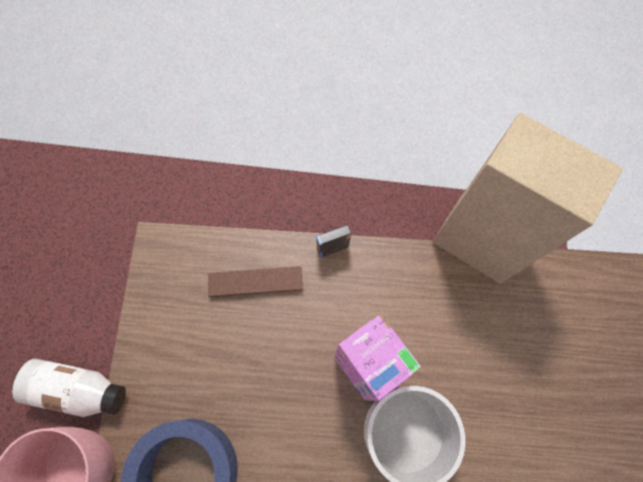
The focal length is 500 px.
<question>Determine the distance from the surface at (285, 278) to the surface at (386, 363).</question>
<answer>20 centimeters.</answer>
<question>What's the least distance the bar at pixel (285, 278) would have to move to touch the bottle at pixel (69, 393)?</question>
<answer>13 centimeters.</answer>
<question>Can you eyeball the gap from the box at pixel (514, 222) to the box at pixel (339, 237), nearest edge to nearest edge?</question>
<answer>10 centimeters.</answer>
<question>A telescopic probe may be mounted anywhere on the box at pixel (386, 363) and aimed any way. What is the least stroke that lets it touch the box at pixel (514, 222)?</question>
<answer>14 centimeters.</answer>
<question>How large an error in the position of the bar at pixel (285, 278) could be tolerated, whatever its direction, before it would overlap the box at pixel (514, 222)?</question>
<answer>16 centimeters.</answer>
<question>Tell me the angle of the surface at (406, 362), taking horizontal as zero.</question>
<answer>0 degrees.</answer>
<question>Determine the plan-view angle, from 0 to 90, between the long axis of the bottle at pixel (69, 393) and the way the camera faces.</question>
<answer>78 degrees.</answer>
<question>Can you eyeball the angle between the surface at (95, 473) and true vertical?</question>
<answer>1 degree.</answer>
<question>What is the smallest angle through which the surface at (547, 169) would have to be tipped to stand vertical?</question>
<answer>90 degrees.</answer>
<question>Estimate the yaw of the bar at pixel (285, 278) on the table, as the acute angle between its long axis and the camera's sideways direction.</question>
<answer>4 degrees.</answer>
